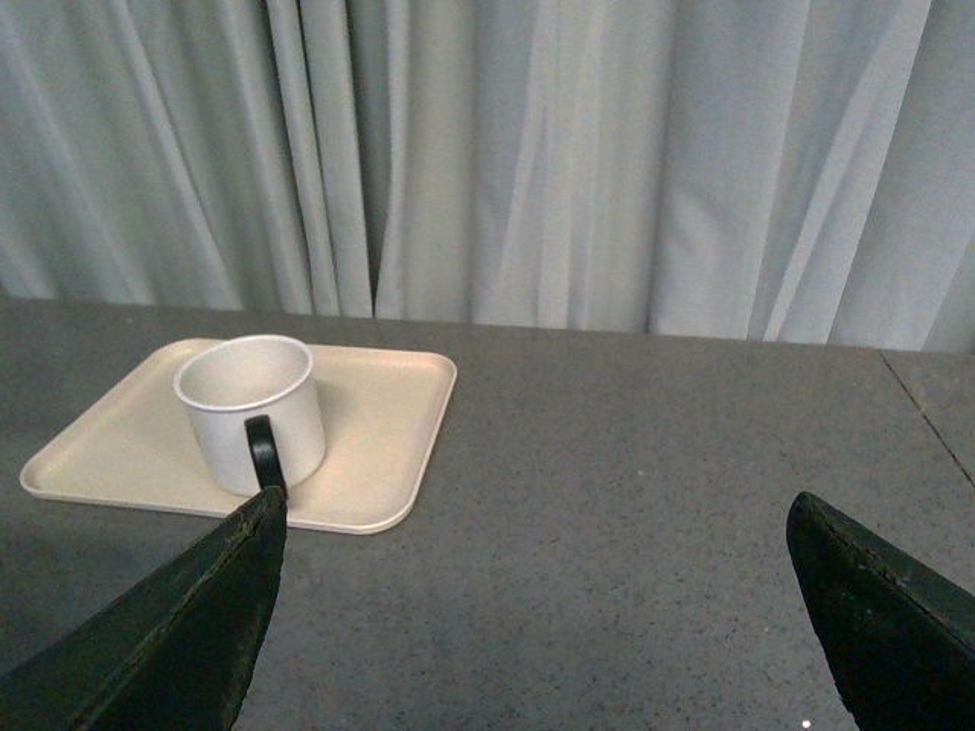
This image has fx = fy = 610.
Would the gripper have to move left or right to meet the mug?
left
